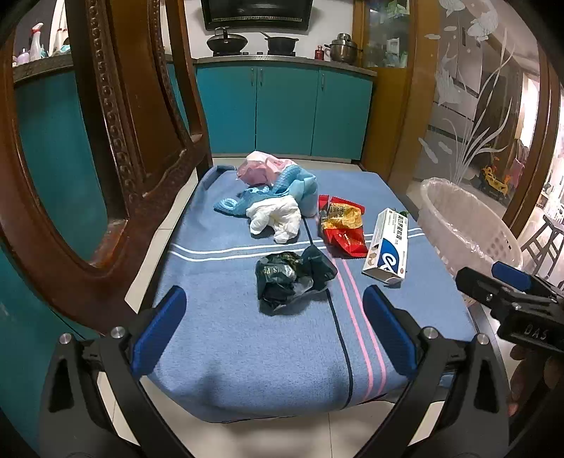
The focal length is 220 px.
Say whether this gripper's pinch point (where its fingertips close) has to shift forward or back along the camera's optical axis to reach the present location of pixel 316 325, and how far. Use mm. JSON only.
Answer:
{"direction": "forward", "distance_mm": 66}

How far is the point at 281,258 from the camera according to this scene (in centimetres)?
21.1

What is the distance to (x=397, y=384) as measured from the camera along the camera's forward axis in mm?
153

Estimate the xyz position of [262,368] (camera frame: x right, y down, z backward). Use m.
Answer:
(-0.010, 0.127, -0.163)

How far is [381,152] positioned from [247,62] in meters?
1.09

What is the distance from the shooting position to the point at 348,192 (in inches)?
15.68

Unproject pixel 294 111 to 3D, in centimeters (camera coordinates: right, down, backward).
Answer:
(14.8, -81.2, -137.3)

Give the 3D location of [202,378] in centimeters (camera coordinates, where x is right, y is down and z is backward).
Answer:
(-6.3, 13.7, -15.3)

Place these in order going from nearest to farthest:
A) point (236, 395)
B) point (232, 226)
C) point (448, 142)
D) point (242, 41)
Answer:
1. point (236, 395)
2. point (232, 226)
3. point (448, 142)
4. point (242, 41)

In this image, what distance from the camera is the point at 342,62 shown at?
1.39 metres

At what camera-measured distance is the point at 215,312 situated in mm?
205

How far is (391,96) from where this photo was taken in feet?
3.50

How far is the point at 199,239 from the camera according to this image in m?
0.29

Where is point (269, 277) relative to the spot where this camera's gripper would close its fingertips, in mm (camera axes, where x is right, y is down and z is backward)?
(-3, 10, -55)

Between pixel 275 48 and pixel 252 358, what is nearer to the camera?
pixel 252 358

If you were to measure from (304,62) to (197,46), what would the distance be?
1.04m

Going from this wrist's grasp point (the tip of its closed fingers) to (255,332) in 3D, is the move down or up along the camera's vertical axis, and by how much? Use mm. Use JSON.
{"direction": "down", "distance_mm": 68}

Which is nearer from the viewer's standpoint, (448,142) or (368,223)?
(368,223)

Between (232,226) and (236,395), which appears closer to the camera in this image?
(236,395)

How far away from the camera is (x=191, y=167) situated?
1.037 ft

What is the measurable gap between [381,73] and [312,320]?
1.66m

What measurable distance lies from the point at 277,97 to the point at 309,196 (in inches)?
51.27

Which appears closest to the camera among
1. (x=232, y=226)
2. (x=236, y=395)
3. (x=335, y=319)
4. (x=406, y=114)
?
(x=236, y=395)

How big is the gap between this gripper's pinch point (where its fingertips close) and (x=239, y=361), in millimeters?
99

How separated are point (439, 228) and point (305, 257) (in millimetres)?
237

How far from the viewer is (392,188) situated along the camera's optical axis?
1.20 m

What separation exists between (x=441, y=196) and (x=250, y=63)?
137.2 centimetres
